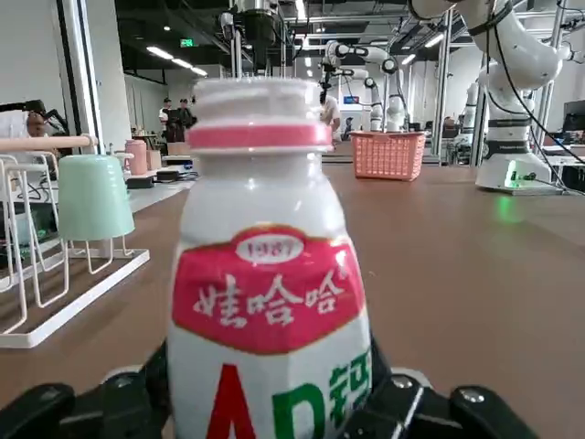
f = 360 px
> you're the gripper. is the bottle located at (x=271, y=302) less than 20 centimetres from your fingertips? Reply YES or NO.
YES
